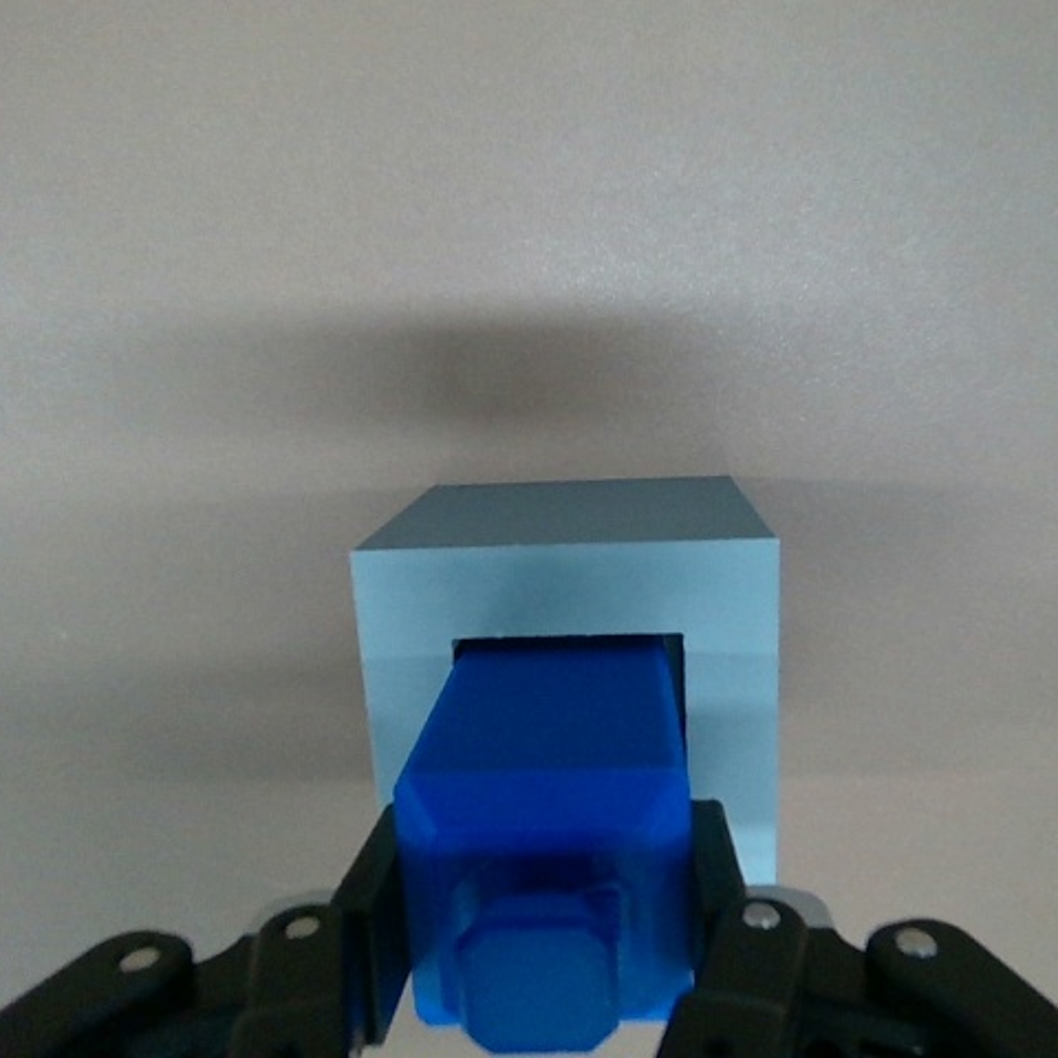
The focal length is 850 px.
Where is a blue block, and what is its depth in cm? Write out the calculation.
Location: (543, 799)
Endpoints: (401, 849), (689, 841)
Size in the image = √((689 − 401)² + (849 − 841)²) = 288 px
True size ≈ 4.3 cm
Distance from the camera = focal length × true size / size in the image = 850 × 4.3 / 288 = 12.7 cm
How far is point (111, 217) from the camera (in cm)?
24.1
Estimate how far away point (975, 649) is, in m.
0.26
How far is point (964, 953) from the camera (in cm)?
9.6
